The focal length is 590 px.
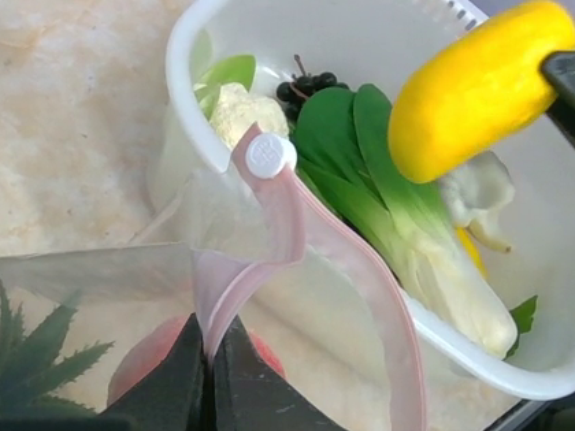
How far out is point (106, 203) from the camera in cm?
43.9

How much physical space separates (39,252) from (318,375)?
0.232 m

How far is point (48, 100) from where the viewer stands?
1.484 ft

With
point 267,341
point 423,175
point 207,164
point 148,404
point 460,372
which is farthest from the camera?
point 267,341

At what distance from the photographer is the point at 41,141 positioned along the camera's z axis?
0.435 meters

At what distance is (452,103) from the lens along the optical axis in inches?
12.76

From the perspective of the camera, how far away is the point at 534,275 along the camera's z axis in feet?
1.673

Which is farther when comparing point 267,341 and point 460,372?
point 267,341

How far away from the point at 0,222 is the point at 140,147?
0.129 meters

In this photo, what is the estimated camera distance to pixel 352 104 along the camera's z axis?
1.553 feet

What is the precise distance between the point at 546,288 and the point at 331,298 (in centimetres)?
18.4

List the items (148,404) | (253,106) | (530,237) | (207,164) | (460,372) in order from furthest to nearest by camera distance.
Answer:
(530,237)
(253,106)
(460,372)
(207,164)
(148,404)

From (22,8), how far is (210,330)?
0.455 metres

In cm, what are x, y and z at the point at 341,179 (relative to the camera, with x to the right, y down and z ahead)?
(3.8, -2.5, 44.0)

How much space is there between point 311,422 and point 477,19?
477 mm

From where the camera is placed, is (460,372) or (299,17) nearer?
(460,372)

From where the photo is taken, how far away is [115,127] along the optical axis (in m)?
0.472

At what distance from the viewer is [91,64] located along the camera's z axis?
1.594 feet

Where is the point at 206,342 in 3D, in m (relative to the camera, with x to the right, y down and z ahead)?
(-0.016, 0.025, 0.116)

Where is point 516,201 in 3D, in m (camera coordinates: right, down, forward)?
(0.203, -0.011, 0.559)

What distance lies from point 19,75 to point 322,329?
307 mm

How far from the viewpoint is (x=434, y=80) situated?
1.076 ft
